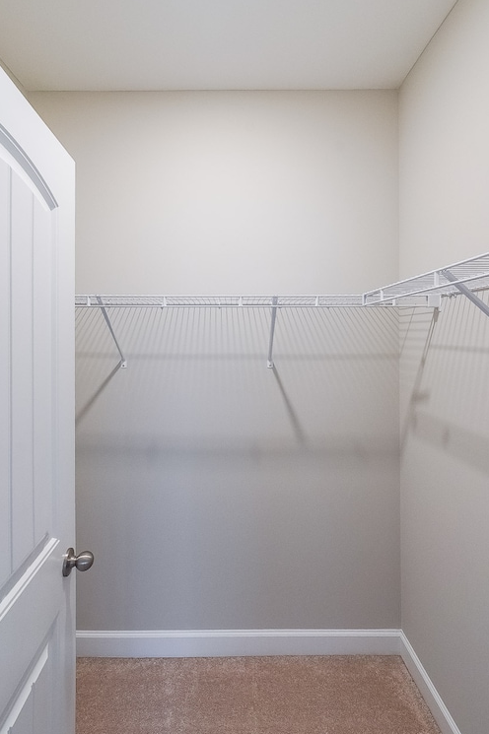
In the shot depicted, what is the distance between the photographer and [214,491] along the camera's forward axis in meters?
2.19

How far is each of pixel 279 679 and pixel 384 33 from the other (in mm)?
2608

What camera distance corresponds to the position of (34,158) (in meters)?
0.99

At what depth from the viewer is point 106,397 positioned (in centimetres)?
219

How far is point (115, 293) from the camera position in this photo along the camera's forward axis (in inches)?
86.3

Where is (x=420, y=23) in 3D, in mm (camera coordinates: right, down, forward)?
(637, -1246, 1731)

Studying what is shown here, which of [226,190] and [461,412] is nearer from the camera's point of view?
[461,412]

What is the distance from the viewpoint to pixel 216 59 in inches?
75.5

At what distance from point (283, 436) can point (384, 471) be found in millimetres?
497

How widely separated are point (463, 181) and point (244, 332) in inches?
41.2

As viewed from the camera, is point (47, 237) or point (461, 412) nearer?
point (47, 237)

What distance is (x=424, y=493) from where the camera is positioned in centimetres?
194

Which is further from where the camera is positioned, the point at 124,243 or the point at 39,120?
the point at 124,243

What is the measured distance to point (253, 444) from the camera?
2194mm

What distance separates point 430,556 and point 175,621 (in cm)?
117

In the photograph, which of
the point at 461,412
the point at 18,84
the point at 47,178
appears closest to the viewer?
the point at 47,178

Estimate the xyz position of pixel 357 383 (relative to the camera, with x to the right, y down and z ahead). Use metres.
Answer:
(0.52, 0.08, 2.20)

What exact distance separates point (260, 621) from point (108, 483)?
95 cm

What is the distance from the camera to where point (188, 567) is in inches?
86.0

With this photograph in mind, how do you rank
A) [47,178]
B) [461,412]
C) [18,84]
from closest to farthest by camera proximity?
[47,178] < [461,412] < [18,84]

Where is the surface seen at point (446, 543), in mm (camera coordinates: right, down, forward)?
(741, 649, 1747)

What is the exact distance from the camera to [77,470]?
2.18m

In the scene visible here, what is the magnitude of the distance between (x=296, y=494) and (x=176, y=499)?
551mm
